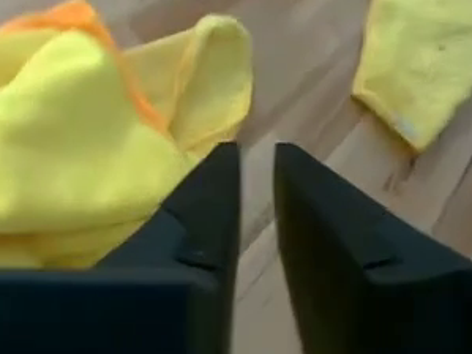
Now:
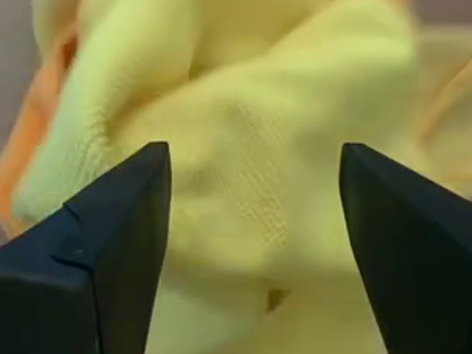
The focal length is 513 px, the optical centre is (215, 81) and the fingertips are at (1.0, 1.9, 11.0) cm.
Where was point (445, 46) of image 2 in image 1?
[164, 50]
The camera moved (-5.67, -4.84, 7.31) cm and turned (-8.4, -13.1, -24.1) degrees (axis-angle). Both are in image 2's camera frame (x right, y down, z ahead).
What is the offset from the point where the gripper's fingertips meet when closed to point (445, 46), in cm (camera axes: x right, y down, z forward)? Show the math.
In image 1: (164, 50)
Lens distortion: small
With the camera's turn undone = (164, 50) rotated by (8.4, 13.1, 24.1) degrees = (312, -19)
Disparity in x = 312 - 445 = -133 px
Pixels from centre = 312 - 215 = 97 px
Depth = (focal length * move right - pixels from centre * move ahead) / disparity = (513 * (-5.67) - 97 * 7.31) / (-133) = (-2908.71 - 709.07) / (-133) = -3617.78 / (-133) = 27.2 cm
Right of the camera = (x - centre x) * depth / focal length = (445 - 215) * 27.2 / 513 = 12.2 cm
Down from the camera = (y - centre y) * depth / focal length = (46 - 81) * 27.2 / 513 = -1.9 cm
From the fingertips = (right, down, depth) - fingertips = (12.2, -1.9, 27.2) - (1.0, 1.9, 11.0) = (11.2, -3.8, 16.2) cm
Between the fingers? no
